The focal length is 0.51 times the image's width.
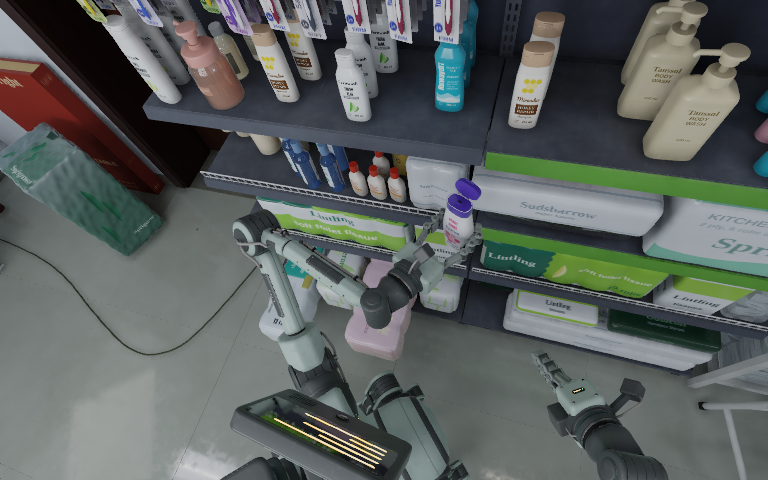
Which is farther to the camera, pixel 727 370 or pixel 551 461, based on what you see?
pixel 551 461

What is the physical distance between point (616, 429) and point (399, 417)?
785 millimetres

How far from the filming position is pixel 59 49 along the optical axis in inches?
65.51

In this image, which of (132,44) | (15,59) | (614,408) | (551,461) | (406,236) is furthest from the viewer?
(15,59)

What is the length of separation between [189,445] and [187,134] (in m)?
1.690

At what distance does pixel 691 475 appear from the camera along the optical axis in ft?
4.953

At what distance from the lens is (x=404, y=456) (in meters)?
0.647

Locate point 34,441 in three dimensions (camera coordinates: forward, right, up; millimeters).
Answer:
(1887, -1630, -940)

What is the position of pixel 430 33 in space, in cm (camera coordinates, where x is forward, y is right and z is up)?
(100.9, 11.6, 51.5)

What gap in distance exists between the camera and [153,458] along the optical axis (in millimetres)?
1784

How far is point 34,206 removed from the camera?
2.608 meters

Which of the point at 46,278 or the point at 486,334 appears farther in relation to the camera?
the point at 46,278

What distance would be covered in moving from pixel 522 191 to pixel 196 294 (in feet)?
5.996

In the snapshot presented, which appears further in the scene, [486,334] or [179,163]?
[179,163]

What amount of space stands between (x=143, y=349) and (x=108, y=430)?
37.4cm

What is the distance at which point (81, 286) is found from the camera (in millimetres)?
2266

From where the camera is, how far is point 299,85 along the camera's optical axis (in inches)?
40.63

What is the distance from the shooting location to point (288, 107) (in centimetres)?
99.9

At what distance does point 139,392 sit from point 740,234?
2323 mm

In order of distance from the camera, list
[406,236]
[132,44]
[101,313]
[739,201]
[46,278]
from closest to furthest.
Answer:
[739,201], [132,44], [406,236], [101,313], [46,278]

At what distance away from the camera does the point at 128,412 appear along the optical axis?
74.60 inches

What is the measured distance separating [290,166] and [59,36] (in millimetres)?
1227

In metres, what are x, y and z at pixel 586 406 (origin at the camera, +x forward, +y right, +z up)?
(0.577, 0.289, -0.237)
